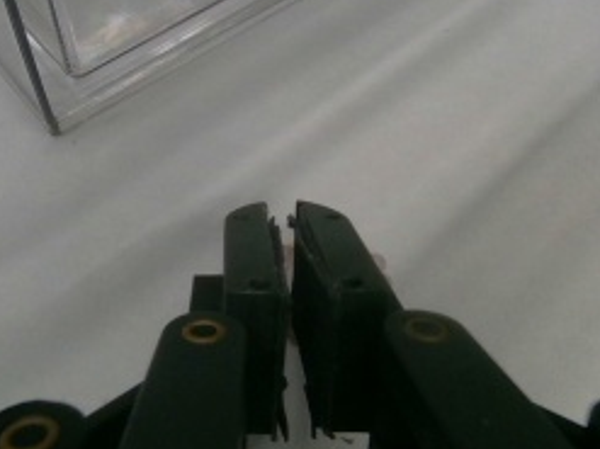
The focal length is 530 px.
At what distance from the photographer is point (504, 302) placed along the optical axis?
12.7cm

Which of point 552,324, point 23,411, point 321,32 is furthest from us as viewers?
point 321,32

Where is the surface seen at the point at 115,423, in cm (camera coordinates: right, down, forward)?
(-2.2, 2.4, 6.1)

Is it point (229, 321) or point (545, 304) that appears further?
point (545, 304)

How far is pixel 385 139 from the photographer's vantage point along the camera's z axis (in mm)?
141

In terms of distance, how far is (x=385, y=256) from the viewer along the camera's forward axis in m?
0.126

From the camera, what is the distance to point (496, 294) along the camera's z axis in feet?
0.419

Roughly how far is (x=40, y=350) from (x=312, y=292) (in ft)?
0.188

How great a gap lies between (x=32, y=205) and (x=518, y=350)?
0.112 m

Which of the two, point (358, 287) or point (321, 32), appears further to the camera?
point (321, 32)

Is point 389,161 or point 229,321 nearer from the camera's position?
point 229,321

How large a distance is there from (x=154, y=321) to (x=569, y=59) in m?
0.144

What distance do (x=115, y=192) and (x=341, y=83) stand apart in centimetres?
6.8

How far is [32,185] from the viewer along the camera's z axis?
114mm

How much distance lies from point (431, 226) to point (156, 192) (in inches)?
2.60

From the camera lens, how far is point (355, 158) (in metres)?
0.136

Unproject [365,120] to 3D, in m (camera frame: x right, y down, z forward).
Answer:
(0.017, -0.028, 0.142)

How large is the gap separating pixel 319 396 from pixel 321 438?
2.0cm

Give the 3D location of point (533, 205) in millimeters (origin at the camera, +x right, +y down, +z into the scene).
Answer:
(58, -5, 141)

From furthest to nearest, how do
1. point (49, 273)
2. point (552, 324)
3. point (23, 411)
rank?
point (552, 324), point (49, 273), point (23, 411)

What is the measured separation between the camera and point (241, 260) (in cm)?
8.4

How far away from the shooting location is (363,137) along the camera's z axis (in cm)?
14.0

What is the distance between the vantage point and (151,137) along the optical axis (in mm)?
126
